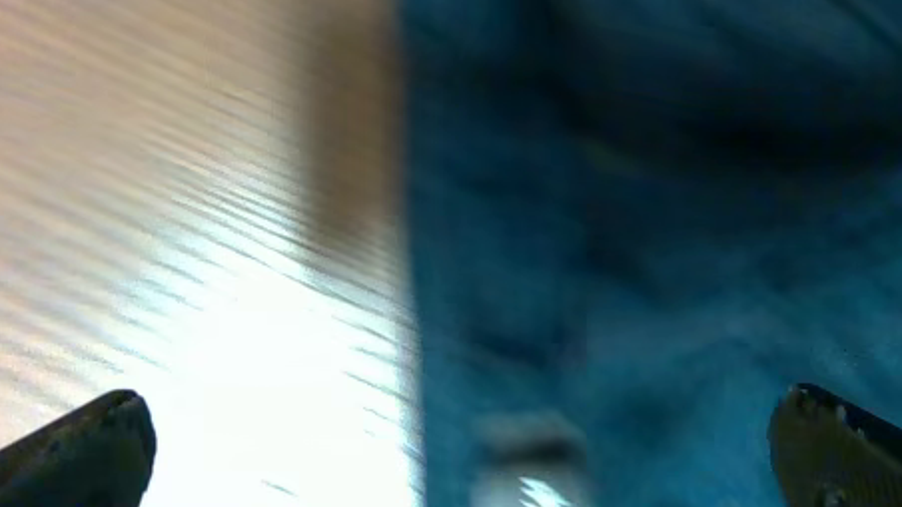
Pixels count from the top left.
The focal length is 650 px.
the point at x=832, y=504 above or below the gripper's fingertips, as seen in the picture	Below.
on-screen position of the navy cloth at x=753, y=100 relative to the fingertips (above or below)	Above.
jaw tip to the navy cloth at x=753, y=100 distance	0.129 m.
